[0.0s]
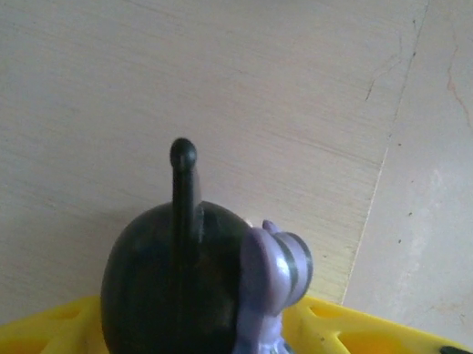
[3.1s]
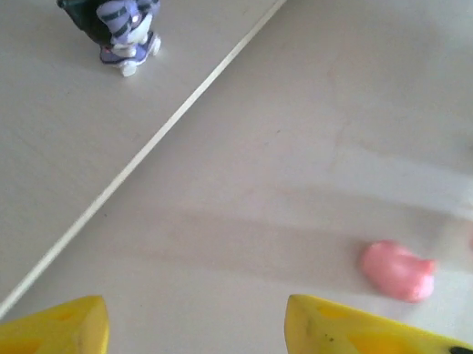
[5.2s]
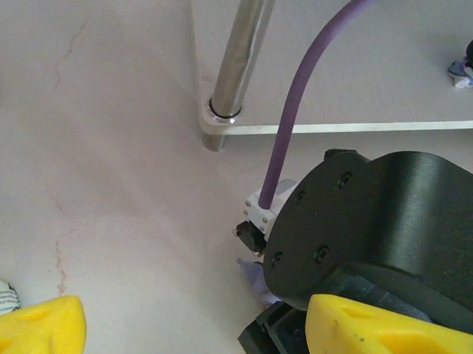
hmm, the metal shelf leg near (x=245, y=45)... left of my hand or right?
right
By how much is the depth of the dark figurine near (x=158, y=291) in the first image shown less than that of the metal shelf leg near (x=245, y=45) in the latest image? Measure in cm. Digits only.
16.0
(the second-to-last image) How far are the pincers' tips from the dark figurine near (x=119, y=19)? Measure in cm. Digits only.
13.3
